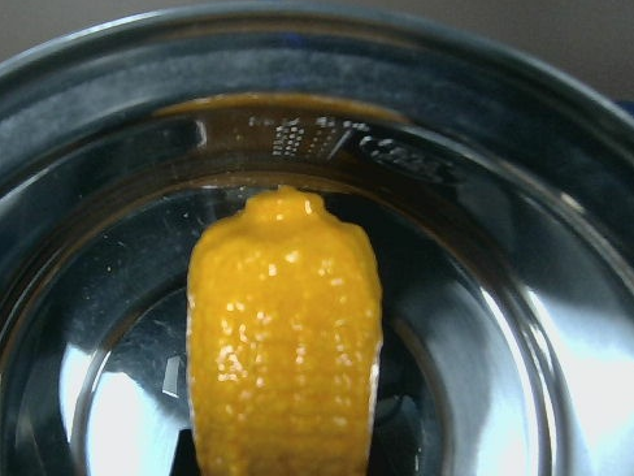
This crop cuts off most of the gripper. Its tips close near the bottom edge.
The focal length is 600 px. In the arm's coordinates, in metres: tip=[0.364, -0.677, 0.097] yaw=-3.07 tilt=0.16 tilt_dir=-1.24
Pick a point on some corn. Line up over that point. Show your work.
Corn: pixel (283, 285)
Where the gripper would land: (276, 469)
Offset right in the image ≈ 0.003 m
Offset up in the image ≈ 0.049 m
Image right, in the arm's axes = (cos(yaw), sin(yaw)) = (cos(-3.07), sin(-3.07)) = (-0.997, -0.072)
Image up, in the arm's axes = (-sin(yaw), cos(yaw)) = (0.072, -0.997)
Move = offset right × image right + offset up × image up = 0.003 × (-0.997, -0.072) + 0.049 × (0.072, -0.997) = (0.001, -0.049) m
Goal = tip + move = (0.364, -0.677) + (0.001, -0.049) = (0.365, -0.726) m
Distance to move = √(0.001² + (-0.049)²) = 0.049 m
Lined up already (within 0.02 m)? 0.049 ≥ 0.02, so no
